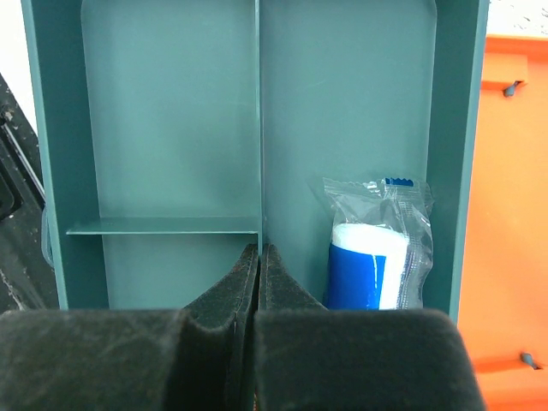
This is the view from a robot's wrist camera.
camera depth of the surface at (208, 199)	14.6 cm.
the surface at (273, 197) z distance from camera	14.5 cm.
greater camera distance (the surface at (249, 195), the surface at (509, 306))	The surface at (509, 306).
the surface at (71, 28) range from camera	12.6 cm.
lens-to-surface at (174, 20) distance	13.2 cm.
